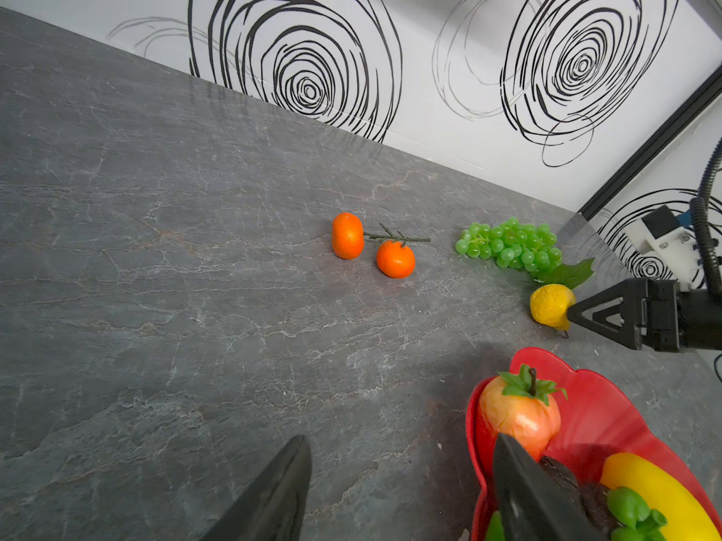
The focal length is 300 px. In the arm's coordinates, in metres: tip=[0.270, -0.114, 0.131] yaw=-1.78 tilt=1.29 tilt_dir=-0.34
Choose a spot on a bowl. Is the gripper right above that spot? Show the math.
Bowl: pixel (603, 429)
Spot straight below the gripper: (308, 522)
Gap right in the image ≈ 0.264 m
Gap up in the image ≈ 0.079 m
Image right, in the arm's axes = (cos(yaw), sin(yaw)) = (cos(-1.78), sin(-1.78)) = (-0.208, -0.978)
Image up, in the arm's axes = (-sin(yaw), cos(yaw)) = (0.978, -0.208)
Move = gap right · image right + gap up · image up = 0.264 · (-0.208, -0.978) + 0.079 · (0.978, -0.208) = (0.022, -0.275) m
New position = tip + move = (0.270, -0.114) + (0.022, -0.275) = (0.292, -0.389) m
Distance to move = √(0.022² + (-0.275)²) = 0.276 m
Lined up (within 0.02 m)? 0.276 ≥ 0.02, so no
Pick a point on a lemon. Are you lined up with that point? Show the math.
Lemon: pixel (552, 299)
Spot straight below the gripper: (308, 522)
Gap right in the image ≈ 0.250 m
Gap up in the image ≈ 0.219 m
Image right, in the arm's axes = (cos(yaw), sin(yaw)) = (cos(-1.78), sin(-1.78)) = (-0.208, -0.978)
Image up, in the arm's axes = (-sin(yaw), cos(yaw)) = (0.978, -0.208)
Move = gap right · image right + gap up · image up = 0.250 · (-0.208, -0.978) + 0.219 · (0.978, -0.208) = (0.162, -0.290) m
New position = tip + move = (0.270, -0.114) + (0.162, -0.290) = (0.432, -0.404) m
Distance to move = √(0.162² + (-0.290)²) = 0.332 m
Lined up (within 0.02 m)? 0.332 ≥ 0.02, so no
